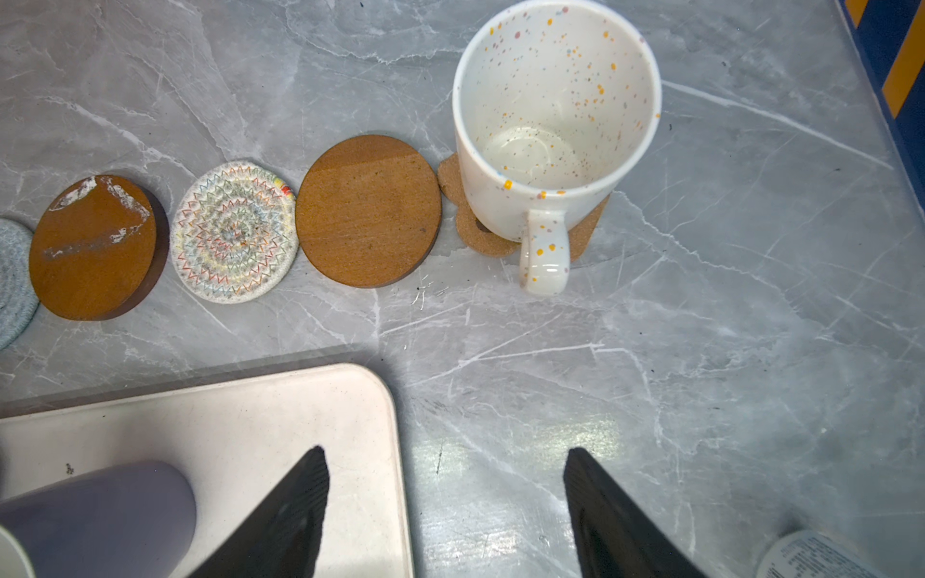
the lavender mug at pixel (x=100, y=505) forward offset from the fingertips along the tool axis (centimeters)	4.6
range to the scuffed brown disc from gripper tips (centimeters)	33.1
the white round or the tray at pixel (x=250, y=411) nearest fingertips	tray
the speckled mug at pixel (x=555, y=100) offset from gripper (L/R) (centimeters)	right 6.7
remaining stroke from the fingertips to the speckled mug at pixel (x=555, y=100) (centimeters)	16.6
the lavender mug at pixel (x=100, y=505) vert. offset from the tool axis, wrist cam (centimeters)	down 9.4
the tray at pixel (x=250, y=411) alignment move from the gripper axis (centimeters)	left 14.1, then down 9.6
